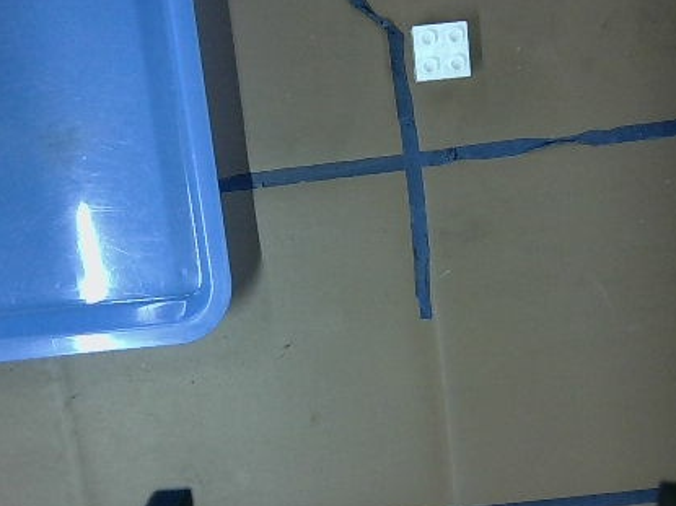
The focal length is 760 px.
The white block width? Looks like 0.031 m.
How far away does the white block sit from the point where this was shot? Around 0.437 m.
